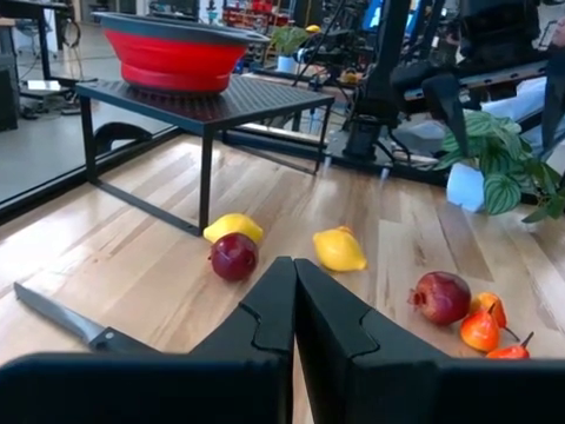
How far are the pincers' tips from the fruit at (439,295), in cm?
about 29.4 cm

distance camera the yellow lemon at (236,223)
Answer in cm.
about 42.3 cm

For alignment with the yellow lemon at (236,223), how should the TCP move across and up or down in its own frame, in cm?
3.3 cm left, then 9.7 cm down

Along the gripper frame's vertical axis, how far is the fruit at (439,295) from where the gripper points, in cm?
13.3 cm down

